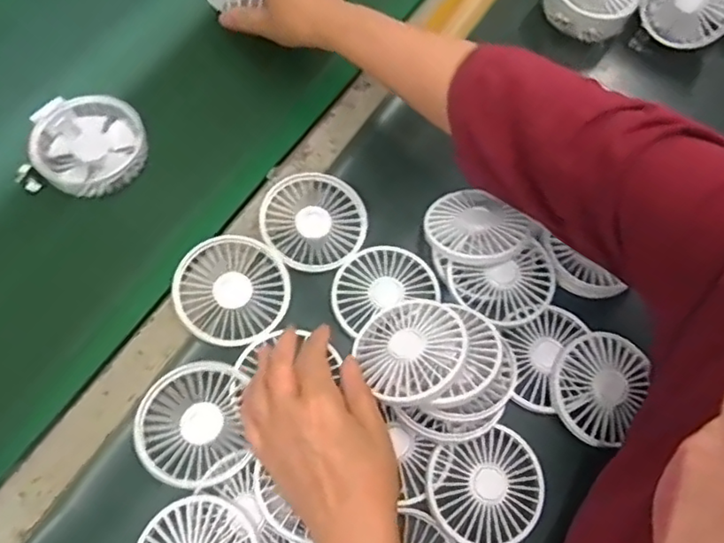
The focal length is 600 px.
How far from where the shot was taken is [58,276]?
69.7 cm

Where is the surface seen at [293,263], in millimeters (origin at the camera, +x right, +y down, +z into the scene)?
(-56, -6, 496)

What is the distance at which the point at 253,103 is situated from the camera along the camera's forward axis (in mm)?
704

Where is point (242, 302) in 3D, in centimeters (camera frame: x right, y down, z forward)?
(-9.5, 2.5, 48.3)

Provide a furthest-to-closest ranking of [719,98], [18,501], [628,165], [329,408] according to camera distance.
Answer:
1. [719,98]
2. [18,501]
3. [329,408]
4. [628,165]

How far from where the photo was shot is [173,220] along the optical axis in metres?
0.741

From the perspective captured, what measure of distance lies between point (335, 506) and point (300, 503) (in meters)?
0.026

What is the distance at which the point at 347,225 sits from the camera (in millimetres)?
519

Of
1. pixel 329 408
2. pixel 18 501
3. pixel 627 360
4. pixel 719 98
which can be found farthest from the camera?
pixel 719 98

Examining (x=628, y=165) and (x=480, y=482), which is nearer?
(x=628, y=165)

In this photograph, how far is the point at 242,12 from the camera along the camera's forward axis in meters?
0.545

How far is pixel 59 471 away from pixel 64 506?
25 millimetres

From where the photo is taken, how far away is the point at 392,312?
471mm

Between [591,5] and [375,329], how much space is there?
1.274 feet

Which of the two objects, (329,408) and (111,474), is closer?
(329,408)

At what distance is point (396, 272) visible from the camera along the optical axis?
50.8 centimetres

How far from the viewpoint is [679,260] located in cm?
30.6

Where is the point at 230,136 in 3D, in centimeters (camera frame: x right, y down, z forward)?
(-15.6, -16.0, 72.3)

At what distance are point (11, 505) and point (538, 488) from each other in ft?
1.239

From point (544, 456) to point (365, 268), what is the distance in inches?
8.13

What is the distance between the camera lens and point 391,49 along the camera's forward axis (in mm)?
478

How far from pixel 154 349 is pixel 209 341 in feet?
0.153

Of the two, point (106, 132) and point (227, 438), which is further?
point (106, 132)
